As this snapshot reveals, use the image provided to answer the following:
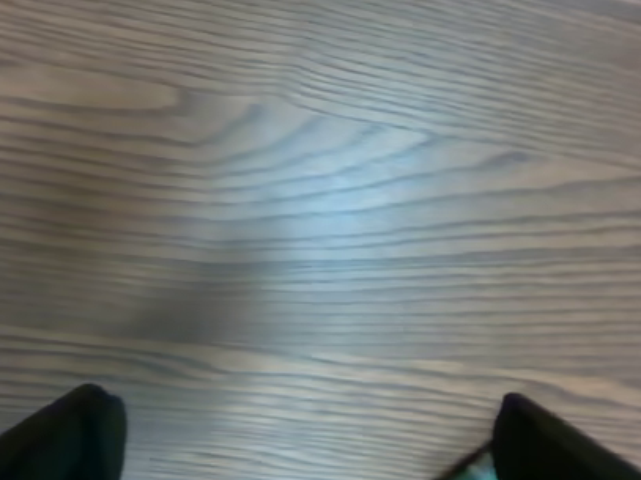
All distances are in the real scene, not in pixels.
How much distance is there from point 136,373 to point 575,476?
22.1cm

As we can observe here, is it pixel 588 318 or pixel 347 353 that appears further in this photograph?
pixel 588 318

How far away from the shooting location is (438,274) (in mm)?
276

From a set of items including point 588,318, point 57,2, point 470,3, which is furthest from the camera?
point 588,318

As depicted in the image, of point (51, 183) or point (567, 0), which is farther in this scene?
point (567, 0)

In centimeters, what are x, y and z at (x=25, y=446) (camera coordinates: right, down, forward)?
(-4.0, 2.8, 6.8)

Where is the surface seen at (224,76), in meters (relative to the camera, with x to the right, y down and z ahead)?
(-0.047, -0.080, 0.248)

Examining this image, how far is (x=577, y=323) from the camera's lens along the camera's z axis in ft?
0.968

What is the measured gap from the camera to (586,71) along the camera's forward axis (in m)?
0.286

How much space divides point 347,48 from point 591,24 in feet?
0.462

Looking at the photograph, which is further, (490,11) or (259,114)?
(490,11)

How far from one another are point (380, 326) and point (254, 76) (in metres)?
0.143

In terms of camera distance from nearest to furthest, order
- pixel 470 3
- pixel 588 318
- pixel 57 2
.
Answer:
pixel 57 2 < pixel 470 3 < pixel 588 318

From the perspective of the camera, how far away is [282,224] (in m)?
0.258

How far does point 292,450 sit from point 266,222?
12.0cm

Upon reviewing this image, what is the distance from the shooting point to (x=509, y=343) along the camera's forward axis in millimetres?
287

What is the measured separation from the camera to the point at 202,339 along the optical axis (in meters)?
0.254

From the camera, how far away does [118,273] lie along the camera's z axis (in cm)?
24.4

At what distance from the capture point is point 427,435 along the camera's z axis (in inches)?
11.08

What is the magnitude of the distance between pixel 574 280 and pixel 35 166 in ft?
0.946

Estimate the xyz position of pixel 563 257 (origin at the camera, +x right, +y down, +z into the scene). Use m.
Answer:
(0.135, 0.010, 0.291)

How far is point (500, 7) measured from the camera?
274 millimetres

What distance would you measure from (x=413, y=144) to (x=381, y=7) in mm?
72
